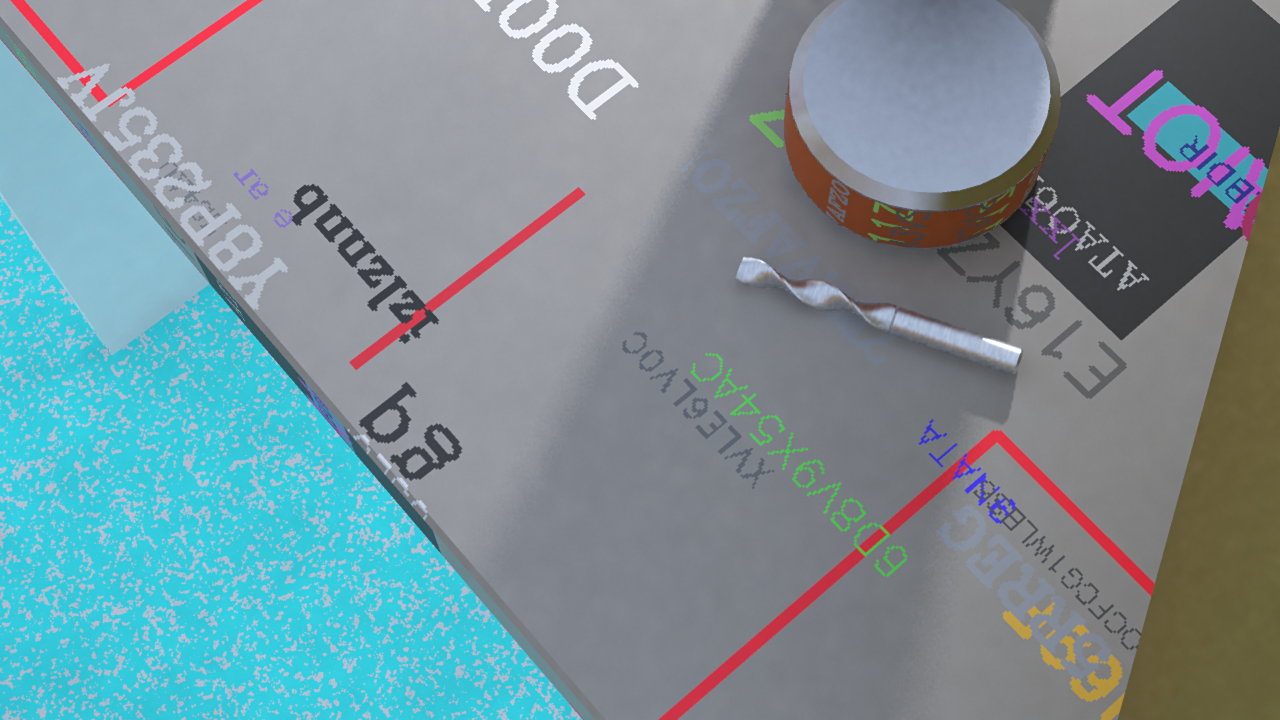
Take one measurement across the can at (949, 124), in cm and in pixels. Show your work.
True span ≈ 8.4 cm
Endpoints: (784, 124), (1057, 124)
Span in pixels = 1057 - 784 = 273 px
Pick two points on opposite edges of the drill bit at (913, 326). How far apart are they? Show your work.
True span ≈ 9.2 cm
Endpoints: (739, 268), (1019, 361)
Span in pixels = √((1019 - 739)² + (361 - 268)²) = 295 px
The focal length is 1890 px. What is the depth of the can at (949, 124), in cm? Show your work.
Distance = focal length · true span / span in pixels = 1890 · 8.4 / 273 = 58.2 cm
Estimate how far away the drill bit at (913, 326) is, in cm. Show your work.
Distance = focal length · true span / span in pixels = 1890 · 9.2 / 295 = 58.9 cm
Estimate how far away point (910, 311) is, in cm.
59.0
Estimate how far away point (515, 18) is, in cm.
64.1
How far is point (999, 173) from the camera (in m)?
0.578
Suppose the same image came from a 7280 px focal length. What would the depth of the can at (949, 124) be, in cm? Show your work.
Distance = focal length · true span / span in pixels = 7280 · 8.4 / 273 = 224.0 cm
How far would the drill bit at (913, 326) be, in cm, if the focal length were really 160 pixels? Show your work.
Distance = focal length · true span / span in pixels = 160 · 9.2 / 295 = 5.0 cm
